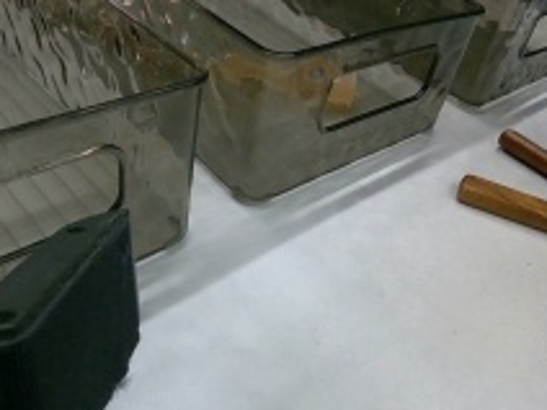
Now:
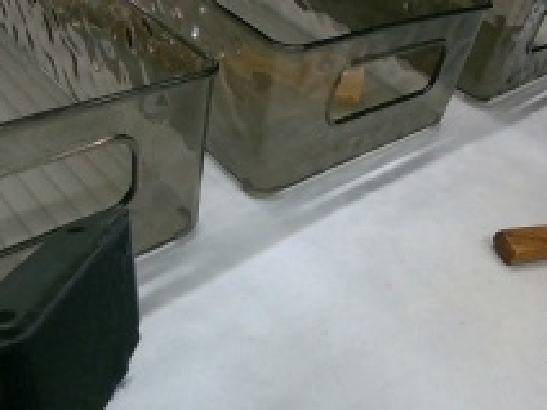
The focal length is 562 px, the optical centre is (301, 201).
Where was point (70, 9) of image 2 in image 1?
[59, 14]
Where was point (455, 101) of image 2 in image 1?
[448, 107]
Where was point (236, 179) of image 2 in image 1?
[226, 186]
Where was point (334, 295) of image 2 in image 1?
[325, 305]
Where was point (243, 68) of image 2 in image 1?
[234, 74]
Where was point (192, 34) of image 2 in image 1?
[181, 41]
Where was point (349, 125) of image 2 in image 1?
[341, 131]
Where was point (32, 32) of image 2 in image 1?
[20, 37]
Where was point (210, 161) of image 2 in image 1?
[201, 168]
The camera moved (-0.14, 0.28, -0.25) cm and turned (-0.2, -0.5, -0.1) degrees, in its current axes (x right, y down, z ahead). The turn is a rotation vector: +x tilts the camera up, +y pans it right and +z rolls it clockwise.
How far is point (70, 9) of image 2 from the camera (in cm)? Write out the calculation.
Same point in image 1: (59, 14)
Lens distortion: small
Corrected for the turn = (59, 14) rotated by (0.2, 0.5, 0.1) degrees = (65, 12)
Disparity in x = 65 - 70 = -5 px, too small to triangulate
Depth by eye ≈ 25.6 cm
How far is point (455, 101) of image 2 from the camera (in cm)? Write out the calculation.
Same point in image 1: (448, 107)
Lens distortion: small
Corrected for the turn = (448, 107) rotated by (0.2, 0.5, 0.1) degrees = (454, 105)
Disparity in y = 105 - 101 = 4 px, too small to triangulate
Depth by eye ≈ 37.4 cm
